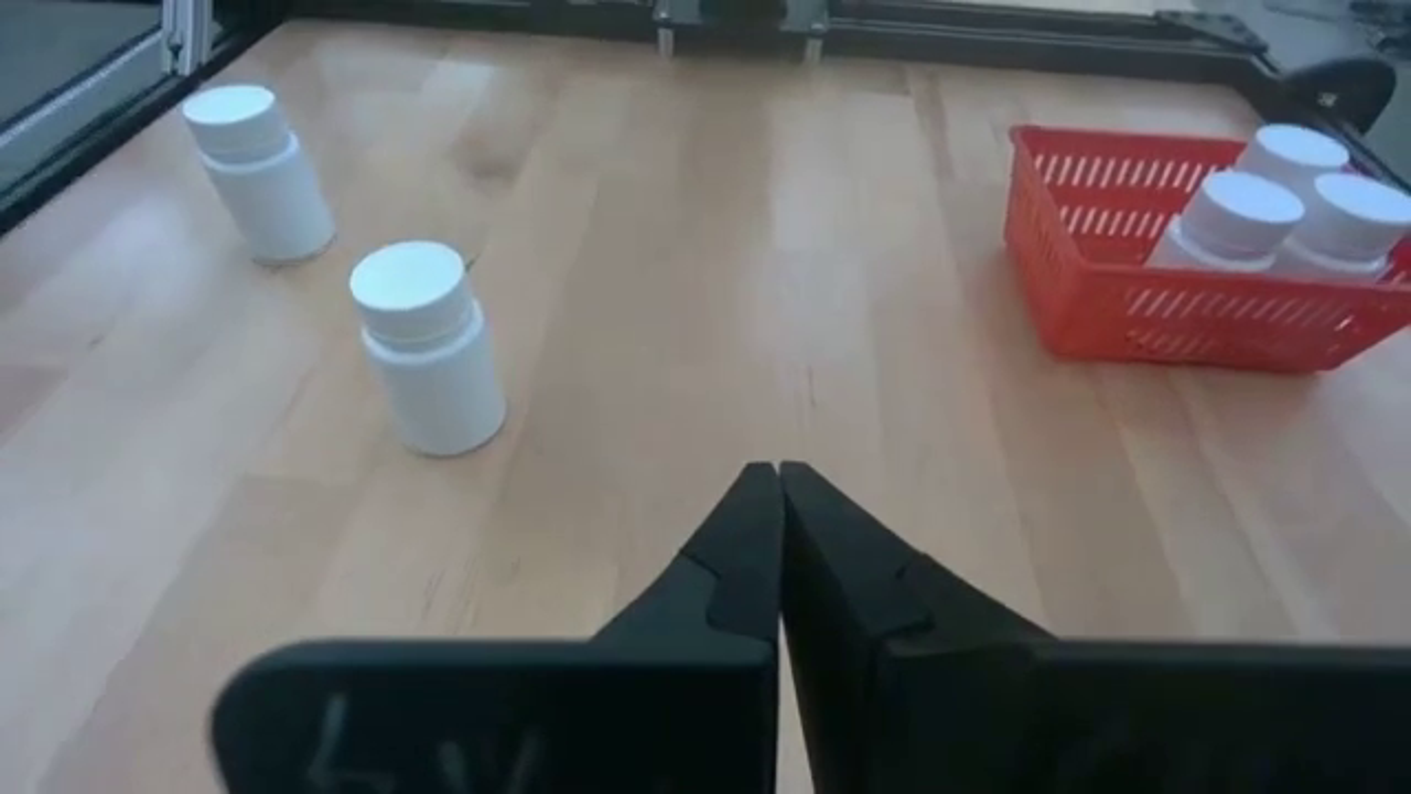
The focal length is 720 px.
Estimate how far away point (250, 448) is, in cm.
26.8
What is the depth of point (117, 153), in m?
0.408
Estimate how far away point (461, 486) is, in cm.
26.1
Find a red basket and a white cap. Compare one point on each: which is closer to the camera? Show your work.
Red basket: pixel (1099, 184), depth ≈ 36.0 cm
White cap: pixel (413, 298), depth ≈ 22.4 cm
Compare the depths: 22.4 < 36.0
Closer to the camera: white cap
